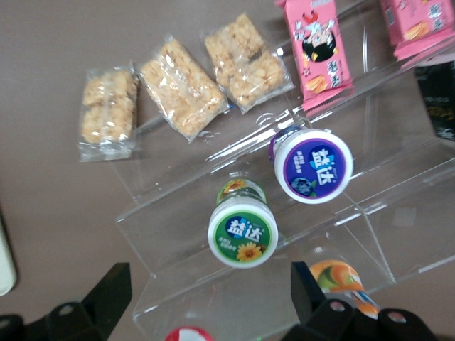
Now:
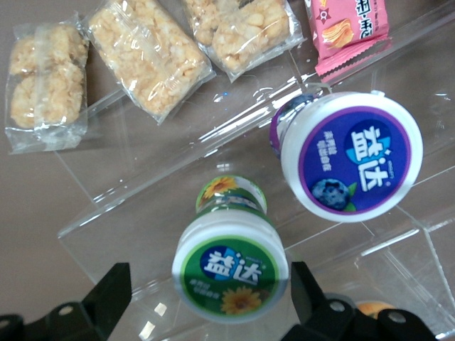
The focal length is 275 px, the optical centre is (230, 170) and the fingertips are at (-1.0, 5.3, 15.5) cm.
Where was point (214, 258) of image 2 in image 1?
[234, 224]
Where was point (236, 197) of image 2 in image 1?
[246, 191]
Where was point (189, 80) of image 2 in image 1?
[213, 112]
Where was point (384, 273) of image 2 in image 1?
[341, 242]
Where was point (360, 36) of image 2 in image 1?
[331, 86]
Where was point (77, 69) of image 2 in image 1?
[130, 102]
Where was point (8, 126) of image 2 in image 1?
[81, 141]
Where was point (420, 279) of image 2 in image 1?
[364, 245]
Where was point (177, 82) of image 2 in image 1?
[204, 113]
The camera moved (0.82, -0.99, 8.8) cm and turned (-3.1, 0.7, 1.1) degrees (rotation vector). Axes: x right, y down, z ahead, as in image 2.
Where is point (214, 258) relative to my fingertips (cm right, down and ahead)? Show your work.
In image 1: (234, 224)
Lens distortion: small
With the camera's turn undone = (234, 224) rotated by (3.1, -0.7, -1.1) degrees = (232, 209)
Shift in y = 209 − 258 = -49 px
Pixels from centre = 209 − 170 = 39 px
Depth = (focal length × move down − pixels from centre × move ahead) ÷ shift = (275 × (-0.99) − 39 × 8.8) ÷ (-49) = (-272.25 − 343.2) ÷ (-49) = -615.45 ÷ (-49) = 12.6 cm
Right of the camera = (x − centre x) × depth ÷ focal length = (214 − 230) × 12.6 ÷ 275 = -0.7 cm
Down from the camera = (y − centre y) × depth ÷ focal length = (258 − 170) × 12.6 ÷ 275 = 4.0 cm
Offset = (right, down, depth) − fingertips = (-0.7, 4.0, 12.6) − (-1.0, 5.3, 15.5) = (0.3, -1.3, -2.9) cm
Between the fingers? maybe
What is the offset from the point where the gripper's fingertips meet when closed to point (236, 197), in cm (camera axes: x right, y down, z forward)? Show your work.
In image 1: (246, 191)
Lens distortion: small
With the camera's turn undone = (246, 191) rotated by (3.1, -0.7, -1.1) degrees = (243, 176)
Shift in y = 176 − 197 = -21 px
Pixels from centre = 176 − 170 = 6 px
Depth = (focal length × move down − pixels from centre × move ahead) ÷ shift = (275 × (-0.99) − 6 × 8.8) ÷ (-21) = (-272.25 − 52.8) ÷ (-21) = -325.05 ÷ (-21) = 15.5 cm
Right of the camera = (x − centre x) × depth ÷ focal length = (236 − 230) × 15.5 ÷ 275 = 0.3 cm
Down from the camera = (y − centre y) × depth ÷ focal length = (197 − 170) × 15.5 ÷ 275 = 1.5 cm
Offset = (right, down, depth) − fingertips = (0.3, 1.5, 15.5) − (-1.0, 5.3, 15.5) = (1.3, -3.8, 0.0) cm
Between the fingers? no
